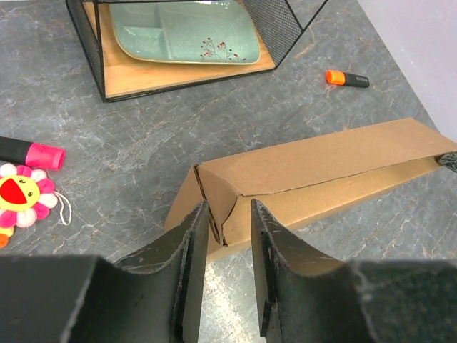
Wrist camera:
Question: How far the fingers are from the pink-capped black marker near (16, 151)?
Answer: Approx. 283mm

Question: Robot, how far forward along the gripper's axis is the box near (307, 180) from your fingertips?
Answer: Approx. 28mm

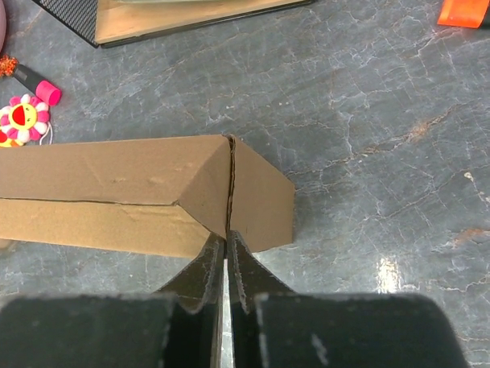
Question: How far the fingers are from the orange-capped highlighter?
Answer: Approx. 296mm

